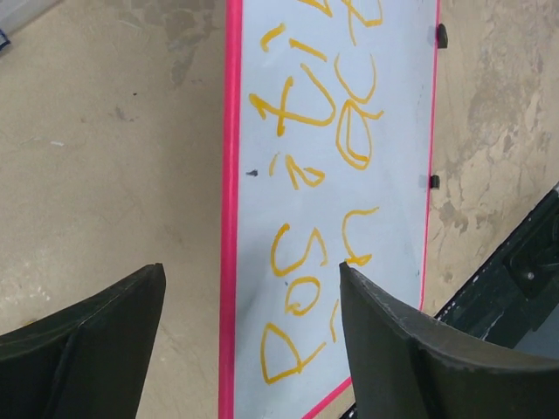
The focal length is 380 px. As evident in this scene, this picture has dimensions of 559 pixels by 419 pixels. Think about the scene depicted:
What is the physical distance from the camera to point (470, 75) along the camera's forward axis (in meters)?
0.441

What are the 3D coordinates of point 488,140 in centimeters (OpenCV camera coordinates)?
(25.1, -8.2, 45.6)

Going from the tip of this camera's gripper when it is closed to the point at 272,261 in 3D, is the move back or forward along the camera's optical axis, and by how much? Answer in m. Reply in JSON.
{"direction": "forward", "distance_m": 0.032}

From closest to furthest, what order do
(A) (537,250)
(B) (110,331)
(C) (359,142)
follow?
(B) (110,331) < (C) (359,142) < (A) (537,250)

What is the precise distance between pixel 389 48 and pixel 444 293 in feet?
0.957

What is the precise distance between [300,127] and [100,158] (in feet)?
0.619

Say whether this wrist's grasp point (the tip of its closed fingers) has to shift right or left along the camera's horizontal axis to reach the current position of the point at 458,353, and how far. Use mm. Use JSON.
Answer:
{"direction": "right", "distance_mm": 45}

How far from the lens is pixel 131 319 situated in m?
0.107

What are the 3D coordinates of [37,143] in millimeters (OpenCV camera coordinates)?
(-187, -51, 283)

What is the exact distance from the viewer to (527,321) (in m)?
0.481

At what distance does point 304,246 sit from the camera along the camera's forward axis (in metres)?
0.203

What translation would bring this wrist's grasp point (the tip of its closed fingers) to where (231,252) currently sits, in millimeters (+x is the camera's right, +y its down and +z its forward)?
(-8, -7, 9)

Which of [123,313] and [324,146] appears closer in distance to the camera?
[123,313]

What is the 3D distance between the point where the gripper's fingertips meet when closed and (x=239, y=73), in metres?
0.081

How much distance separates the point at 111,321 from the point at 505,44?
21.09 inches

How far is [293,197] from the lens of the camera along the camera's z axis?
19.2cm

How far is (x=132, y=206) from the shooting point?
0.310m

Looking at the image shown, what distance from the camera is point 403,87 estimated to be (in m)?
0.306

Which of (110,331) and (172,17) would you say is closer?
(110,331)

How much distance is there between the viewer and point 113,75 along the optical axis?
30.1 centimetres

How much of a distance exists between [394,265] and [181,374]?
0.690ft

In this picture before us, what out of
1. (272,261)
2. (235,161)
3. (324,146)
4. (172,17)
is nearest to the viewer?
(235,161)

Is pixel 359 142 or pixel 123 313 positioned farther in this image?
pixel 359 142

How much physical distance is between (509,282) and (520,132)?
18.8 centimetres

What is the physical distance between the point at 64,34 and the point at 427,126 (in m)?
0.323

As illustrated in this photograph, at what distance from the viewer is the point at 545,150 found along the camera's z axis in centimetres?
49.3

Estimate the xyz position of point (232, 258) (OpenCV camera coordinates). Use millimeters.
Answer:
(-20, 21, 157)
